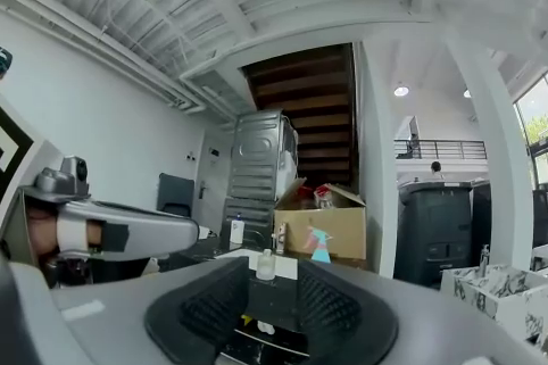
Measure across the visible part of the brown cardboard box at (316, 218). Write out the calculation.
True size ≈ 52.9 cm
Endpoints: (274, 212), (365, 225)
Apparent size = √((365 - 274)² + (225 - 212)²) = 92 px
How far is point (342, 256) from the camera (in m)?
0.86
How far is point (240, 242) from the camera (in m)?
1.05
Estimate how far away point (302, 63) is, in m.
1.72
